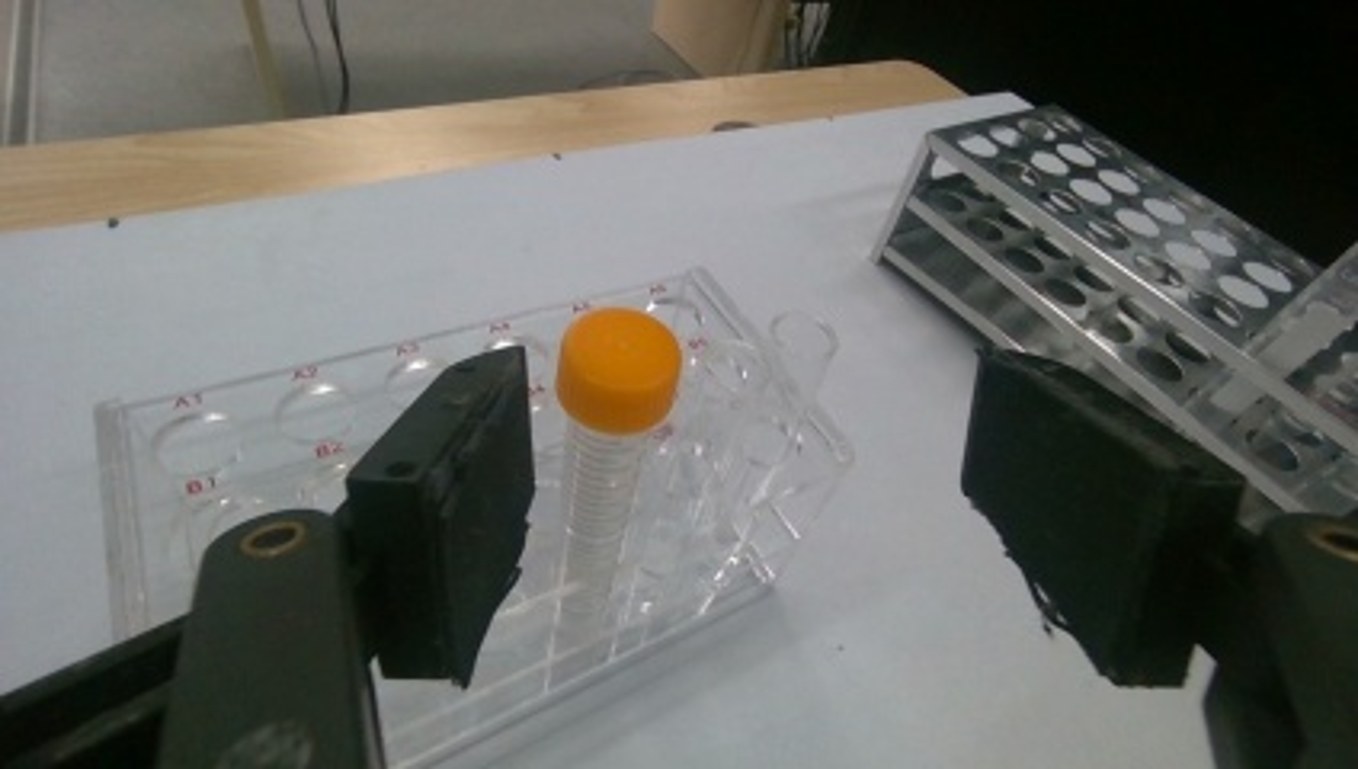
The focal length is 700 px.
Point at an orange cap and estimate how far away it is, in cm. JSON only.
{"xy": [619, 347], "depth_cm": 11.7}
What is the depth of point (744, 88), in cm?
52.2
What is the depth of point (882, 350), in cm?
31.9
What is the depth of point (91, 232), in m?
0.28
